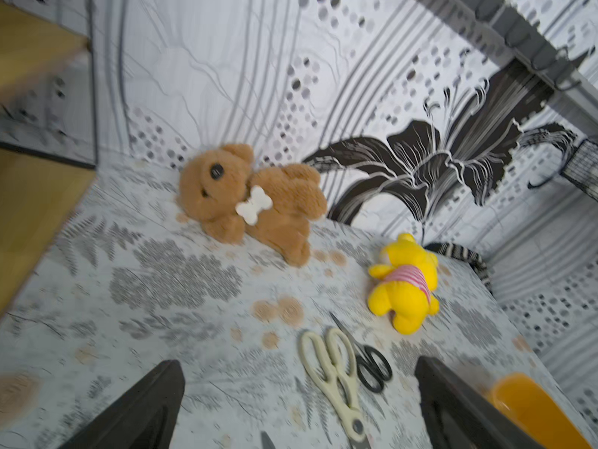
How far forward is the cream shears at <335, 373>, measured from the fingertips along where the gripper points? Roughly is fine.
14 cm
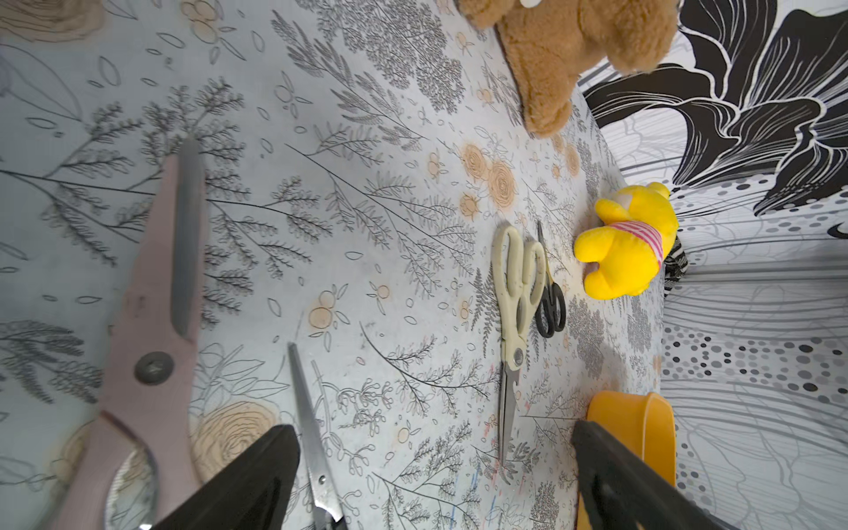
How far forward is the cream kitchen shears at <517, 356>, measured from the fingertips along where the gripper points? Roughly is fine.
15 cm
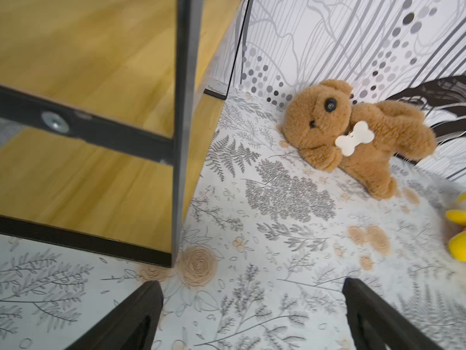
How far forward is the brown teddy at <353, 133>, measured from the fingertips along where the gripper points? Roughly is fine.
25 cm
